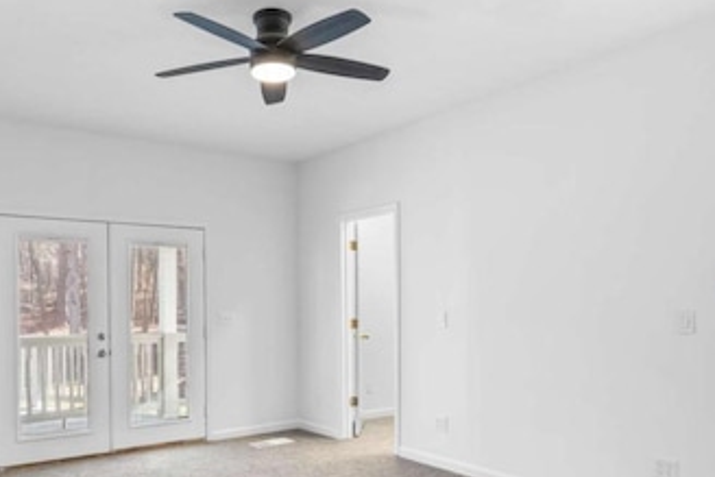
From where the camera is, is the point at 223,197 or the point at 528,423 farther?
the point at 223,197

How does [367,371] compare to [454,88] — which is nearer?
[454,88]

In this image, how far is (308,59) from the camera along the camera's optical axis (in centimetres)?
341

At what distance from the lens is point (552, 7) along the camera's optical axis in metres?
3.61

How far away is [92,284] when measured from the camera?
5371mm

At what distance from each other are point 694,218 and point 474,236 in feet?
4.99

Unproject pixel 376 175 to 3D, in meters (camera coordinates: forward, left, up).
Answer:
(5.90, -0.14, 0.52)

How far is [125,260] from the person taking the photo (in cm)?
559

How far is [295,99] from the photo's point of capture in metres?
4.88

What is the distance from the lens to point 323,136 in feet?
19.3

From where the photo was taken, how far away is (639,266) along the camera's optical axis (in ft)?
13.0

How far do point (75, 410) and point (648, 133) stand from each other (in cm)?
453

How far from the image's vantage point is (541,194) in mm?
4524

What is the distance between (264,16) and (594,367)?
274 cm

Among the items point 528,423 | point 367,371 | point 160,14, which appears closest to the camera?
point 160,14

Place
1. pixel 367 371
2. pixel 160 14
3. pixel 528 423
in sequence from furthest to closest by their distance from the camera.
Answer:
1. pixel 367 371
2. pixel 528 423
3. pixel 160 14

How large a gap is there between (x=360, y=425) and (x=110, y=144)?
348 centimetres

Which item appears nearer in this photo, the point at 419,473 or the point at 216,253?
the point at 419,473

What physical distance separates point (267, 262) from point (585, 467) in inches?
139

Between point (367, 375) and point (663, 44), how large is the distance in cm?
467

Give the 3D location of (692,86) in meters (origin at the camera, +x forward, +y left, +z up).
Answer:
(3.83, -1.74, 0.77)

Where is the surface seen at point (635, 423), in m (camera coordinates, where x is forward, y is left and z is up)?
(3.90, -1.57, -1.07)

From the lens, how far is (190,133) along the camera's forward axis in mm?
5672
